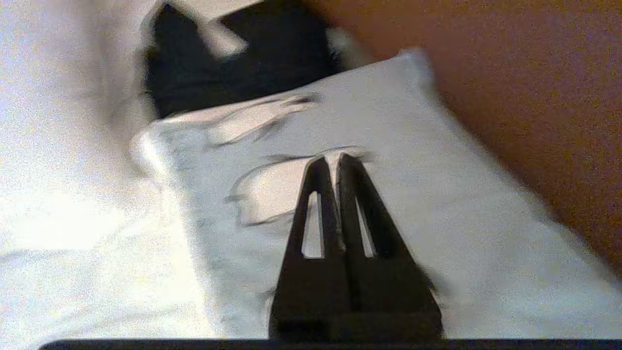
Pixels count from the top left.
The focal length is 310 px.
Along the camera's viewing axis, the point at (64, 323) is 41.4 centimetres out.
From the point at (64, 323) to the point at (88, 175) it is 21.1 centimetres.
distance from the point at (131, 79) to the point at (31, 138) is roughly 27.9 centimetres
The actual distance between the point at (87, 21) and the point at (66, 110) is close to 31.3 centimetres.
